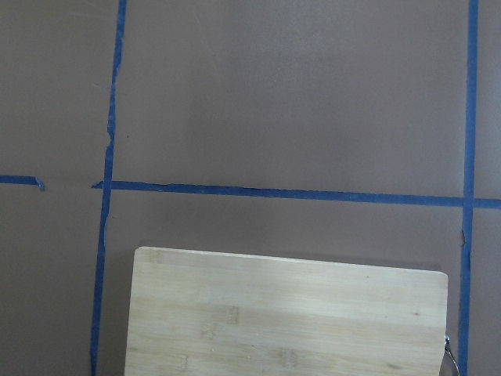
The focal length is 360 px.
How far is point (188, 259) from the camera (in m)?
0.400
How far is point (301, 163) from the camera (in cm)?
40.9
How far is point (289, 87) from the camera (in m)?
0.416
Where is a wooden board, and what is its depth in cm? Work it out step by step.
Pixel: (211, 313)
Opposite edges: (130, 311), (444, 333)
Span in the image = √((444 − 130)² + (333 − 311)²) = 315 px
Actual span ≈ 33.4 cm
Depth = focal length × actual span / span in the image = 360 × 33.4 / 315 = 38.2 cm
